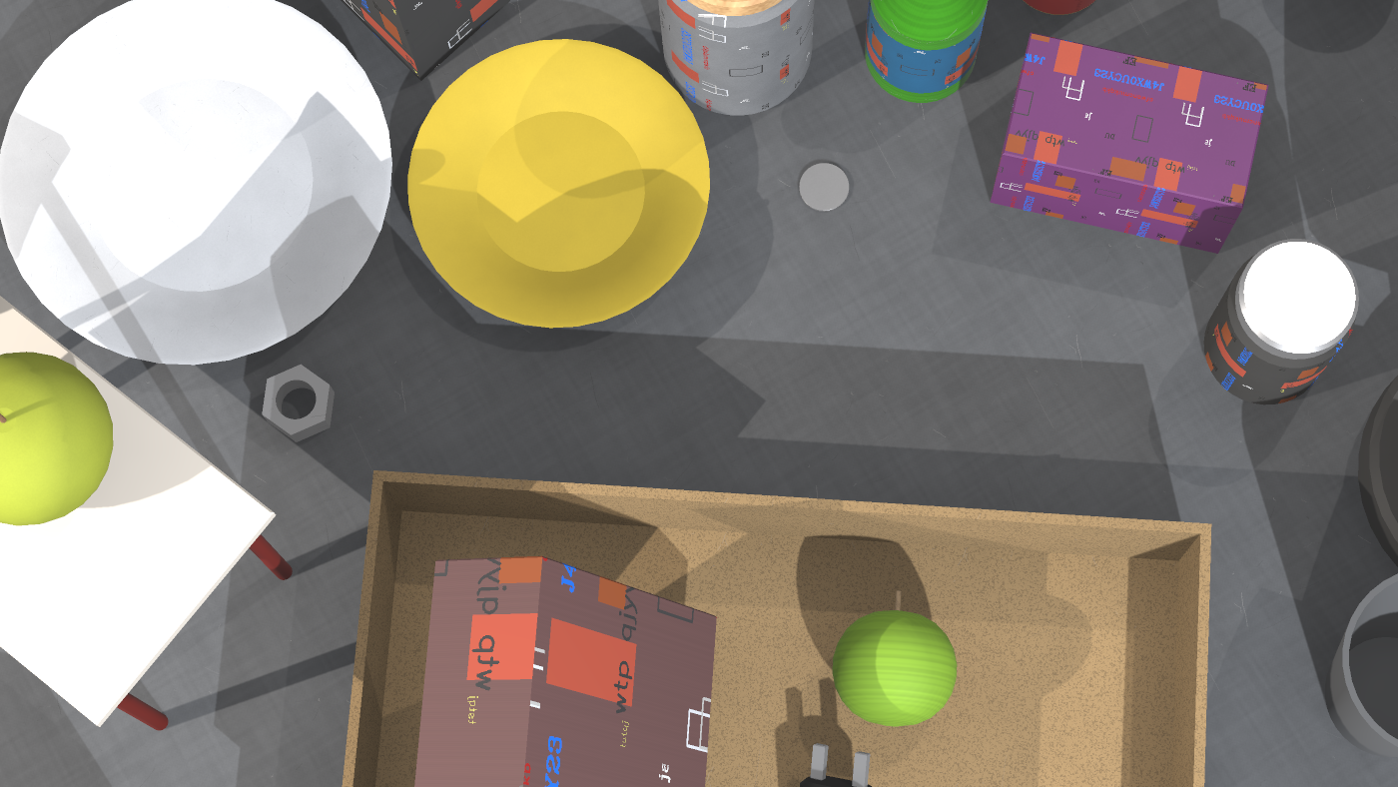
Operator: Checking: how far is the plate at (195, 178) from my camera right now?
[A] 145 cm [B] 67 cm [C] 31 cm [D] 317 cm
Robot: A
Operator: What depth would a depth sensor at the camera report for the jar at (1281, 321)?
[A] 132 cm [B] 64 cm
Robot: A
Operator: Taking 60 cm as the threshold, is point (1349, 724) beyond it from the camera?
[A] Yes [B] No
Robot: A
